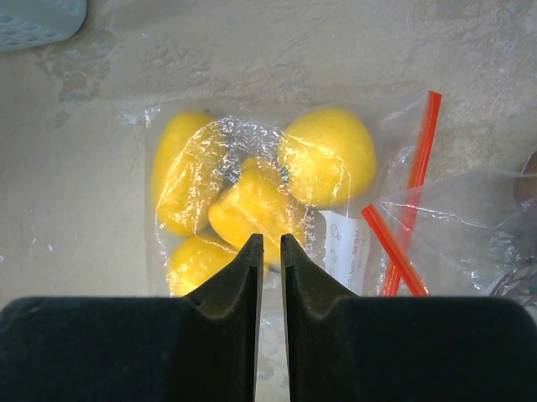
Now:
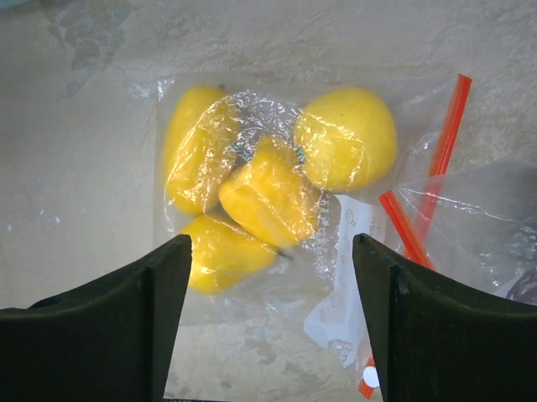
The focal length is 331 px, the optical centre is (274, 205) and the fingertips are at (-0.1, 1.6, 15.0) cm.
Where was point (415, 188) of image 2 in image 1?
[395, 200]
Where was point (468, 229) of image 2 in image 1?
[448, 236]
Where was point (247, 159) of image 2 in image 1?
[233, 181]
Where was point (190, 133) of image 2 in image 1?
[177, 159]
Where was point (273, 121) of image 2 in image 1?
[256, 143]
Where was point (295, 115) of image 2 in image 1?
[277, 137]
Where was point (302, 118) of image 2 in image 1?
[284, 140]
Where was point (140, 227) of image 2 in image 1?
[133, 251]
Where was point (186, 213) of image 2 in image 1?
[178, 235]
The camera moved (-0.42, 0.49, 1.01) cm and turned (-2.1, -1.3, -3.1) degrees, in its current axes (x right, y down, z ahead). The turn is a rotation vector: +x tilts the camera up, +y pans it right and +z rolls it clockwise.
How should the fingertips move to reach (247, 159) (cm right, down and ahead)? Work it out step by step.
Same point in image 1: (233, 181)
Lens distortion: small
Without the rotation = (233, 181) rotated by (2.1, 1.3, 3.1) degrees = (242, 167)
Disparity in y = 167 − 159 = 8 px, too small to triangulate
Depth ≈ 26.4 cm
Right of the camera = (x − centre x) × depth / focal length = (247 − 274) × 26.4 / 331 = -2.2 cm
Down from the camera = (y − centre y) × depth / focal length = (159 − 205) × 26.4 / 331 = -3.7 cm
Offset = (right, down, depth) − fingertips = (-2.2, -3.7, 26.4) − (-0.1, 1.6, 15.0) = (-2.1, -5.3, 11.4) cm
Between the fingers? no
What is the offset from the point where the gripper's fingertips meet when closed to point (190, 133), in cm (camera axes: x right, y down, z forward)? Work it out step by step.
Same point in image 1: (177, 159)
Lens distortion: small
Without the rotation = (177, 159) rotated by (2.1, 1.3, 3.1) degrees = (187, 142)
Disparity in y = 142 − 133 = 9 px, too small to triangulate
Depth ≈ 25.6 cm
Right of the camera = (x − centre x) × depth / focal length = (190 − 274) × 25.6 / 331 = -6.5 cm
Down from the camera = (y − centre y) × depth / focal length = (133 − 205) × 25.6 / 331 = -5.6 cm
Offset = (right, down, depth) − fingertips = (-6.5, -5.6, 25.6) − (-0.1, 1.6, 15.0) = (-6.4, -7.2, 10.6) cm
Between the fingers? no
